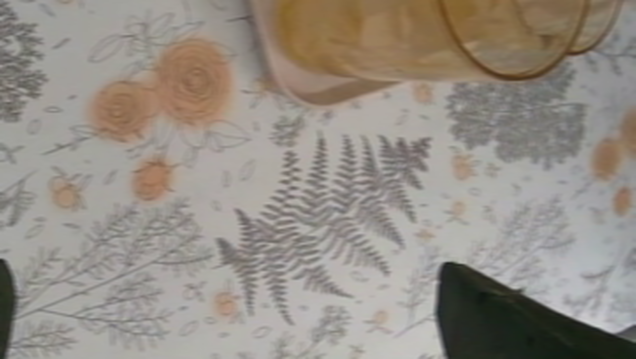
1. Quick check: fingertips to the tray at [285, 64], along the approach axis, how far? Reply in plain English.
Along where the gripper points, the separation between its tips and the tray at [285, 64] is 8.4 inches.
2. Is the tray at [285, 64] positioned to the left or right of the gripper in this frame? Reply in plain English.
The side of the gripper that the tray at [285, 64] is on is the right.
